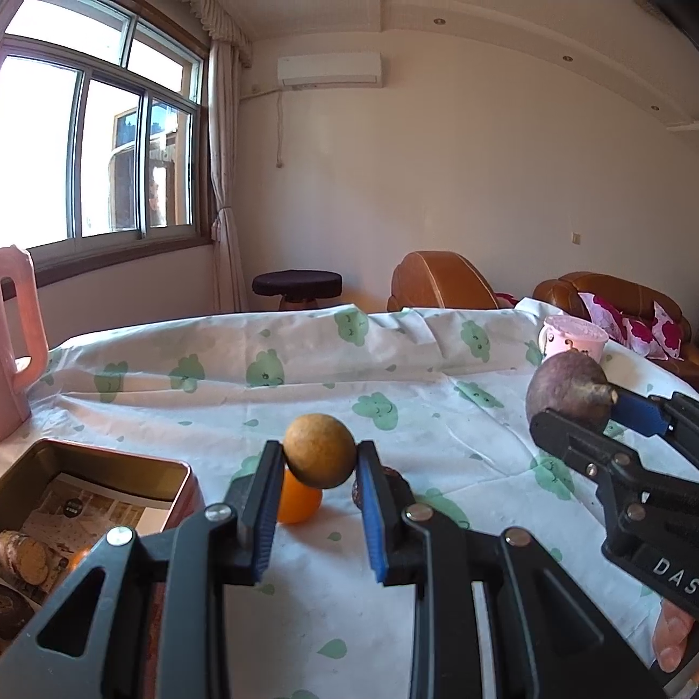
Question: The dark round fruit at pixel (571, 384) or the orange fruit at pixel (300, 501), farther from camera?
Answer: The orange fruit is farther.

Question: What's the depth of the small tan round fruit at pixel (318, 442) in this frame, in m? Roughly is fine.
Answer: The small tan round fruit at pixel (318, 442) sits about 0.11 m away.

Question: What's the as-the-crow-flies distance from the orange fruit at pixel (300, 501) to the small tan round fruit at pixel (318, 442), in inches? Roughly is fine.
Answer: Roughly 4 in in a straight line.

